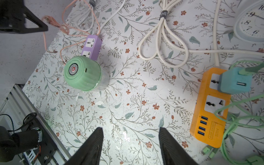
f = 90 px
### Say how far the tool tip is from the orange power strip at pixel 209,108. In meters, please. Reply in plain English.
The gap between the jaw tips and the orange power strip at pixel 209,108 is about 0.206 meters.

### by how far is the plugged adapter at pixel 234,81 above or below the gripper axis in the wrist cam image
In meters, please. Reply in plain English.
In the tool frame, the up-or-down offset from the tool line to the plugged adapter at pixel 234,81 is 0.012 meters up.

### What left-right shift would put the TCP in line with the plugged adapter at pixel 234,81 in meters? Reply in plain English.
The TCP must translate sideways to align with the plugged adapter at pixel 234,81, by 0.185 meters to the right.

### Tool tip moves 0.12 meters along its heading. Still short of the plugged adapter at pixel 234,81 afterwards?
nope

